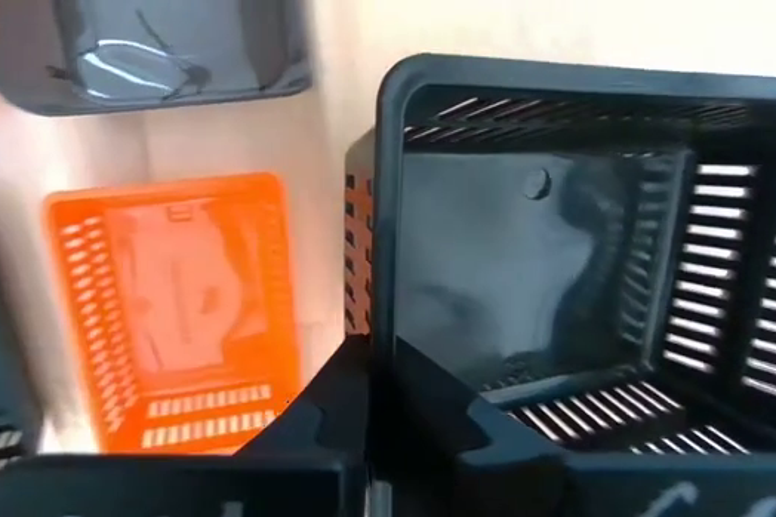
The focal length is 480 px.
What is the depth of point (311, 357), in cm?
33.2
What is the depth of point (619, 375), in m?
0.227
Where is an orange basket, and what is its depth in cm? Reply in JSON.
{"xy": [174, 259], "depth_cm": 29.3}
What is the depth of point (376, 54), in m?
0.289
